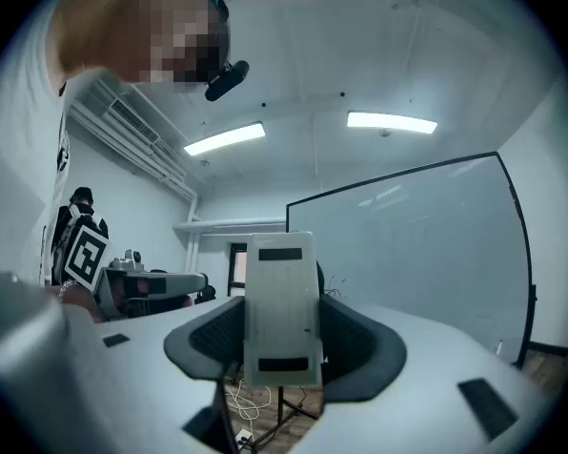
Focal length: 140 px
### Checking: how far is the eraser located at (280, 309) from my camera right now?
The camera is 3.3 inches from the eraser located at (280, 309).

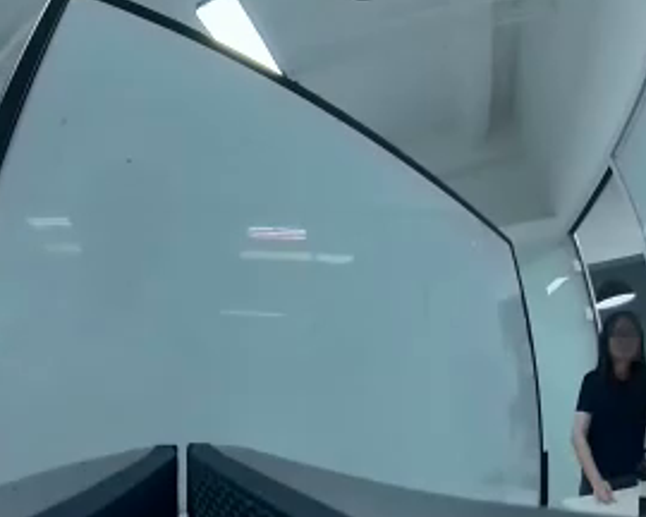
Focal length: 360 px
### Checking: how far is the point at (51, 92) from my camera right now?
The camera is 9.2 inches from the point at (51, 92).

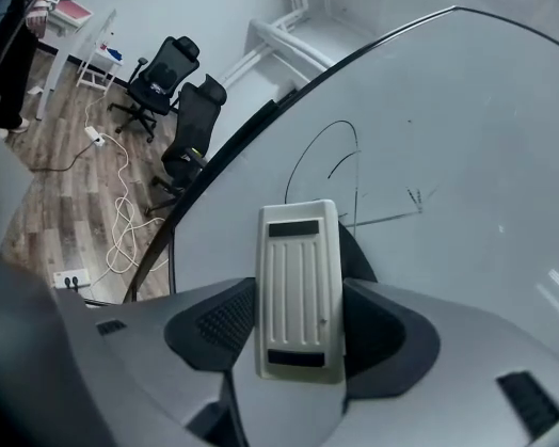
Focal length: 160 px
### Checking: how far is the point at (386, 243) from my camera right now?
The camera is 3.8 inches from the point at (386, 243).

